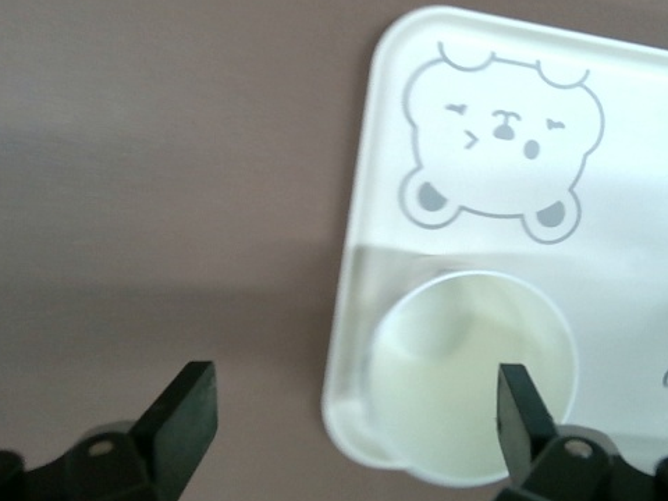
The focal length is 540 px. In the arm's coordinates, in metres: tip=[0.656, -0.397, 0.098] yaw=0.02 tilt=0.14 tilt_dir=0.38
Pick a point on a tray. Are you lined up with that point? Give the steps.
Tray: pixel (606, 205)
Going straight down, the gripper lands at: (342, 318)
Gap right in the image ≈ 0.135 m
Gap up in the image ≈ 0.049 m
Image right, in the arm's axes = (cos(yaw), sin(yaw)) = (cos(0.02), sin(0.02)) = (1.000, 0.020)
Image up, in the arm's axes = (-sin(yaw), cos(yaw)) = (-0.020, 1.000)
Move = gap right * image right + gap up * image up = 0.135 * (1.000, 0.020) + 0.049 * (-0.020, 1.000) = (0.134, 0.052) m
Goal = tip + move = (0.656, -0.397) + (0.134, 0.052) = (0.790, -0.345) m
Distance to move = sqrt(0.134^2 + 0.052^2) = 0.144 m
Lined up (within 0.02 m)? 0.144 >= 0.02, so no
